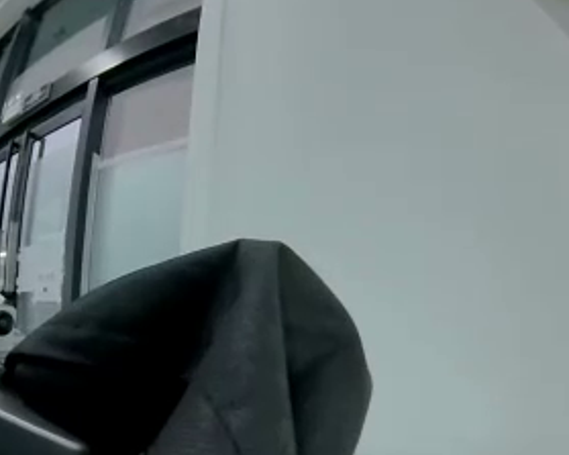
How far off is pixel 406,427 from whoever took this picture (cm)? 66.6 centimetres, roughly.
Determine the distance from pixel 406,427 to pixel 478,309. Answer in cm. They're about 34.7 centimetres apart.
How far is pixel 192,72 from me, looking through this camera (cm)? 174.1 centimetres.
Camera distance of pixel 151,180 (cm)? Somewhere near 157.3 centimetres.
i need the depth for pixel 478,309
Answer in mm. About 734 millimetres.
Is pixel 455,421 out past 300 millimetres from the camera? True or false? True
